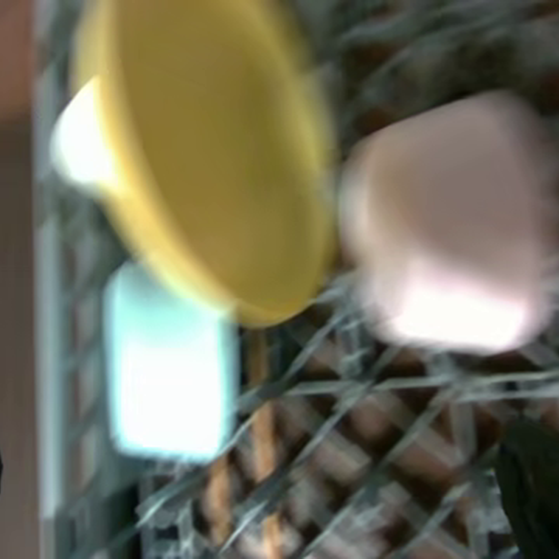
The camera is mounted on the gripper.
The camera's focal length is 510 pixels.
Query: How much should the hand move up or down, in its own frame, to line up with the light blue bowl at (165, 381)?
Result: The TCP, moving up or down in the gripper's frame to center on the light blue bowl at (165, 381), needs to go 70 mm down.
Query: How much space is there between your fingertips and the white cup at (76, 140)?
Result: Distance from the claw tips to the white cup at (76, 140) is estimated at 231 mm.
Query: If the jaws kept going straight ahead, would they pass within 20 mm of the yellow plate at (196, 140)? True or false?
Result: False
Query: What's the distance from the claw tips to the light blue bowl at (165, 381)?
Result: The gap between the jaw tips and the light blue bowl at (165, 381) is about 145 mm.
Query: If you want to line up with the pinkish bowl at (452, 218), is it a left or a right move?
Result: With respect to the fingers, the pinkish bowl at (452, 218) is located on the right.
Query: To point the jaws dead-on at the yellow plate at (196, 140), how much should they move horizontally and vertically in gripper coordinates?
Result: To line the gripper up with the yellow plate at (196, 140) in its own frame, it should move 18 mm left and 36 mm up.
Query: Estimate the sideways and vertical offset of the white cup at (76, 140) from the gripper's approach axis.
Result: Aligning the claw with the white cup at (76, 140) in the gripper's frame takes 90 mm left and 25 mm up.
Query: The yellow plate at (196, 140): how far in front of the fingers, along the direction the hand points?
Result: Measured along the approach axis, the fingertips are short of the yellow plate at (196, 140) by 143 mm.
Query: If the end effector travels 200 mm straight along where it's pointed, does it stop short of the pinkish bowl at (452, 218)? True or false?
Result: False
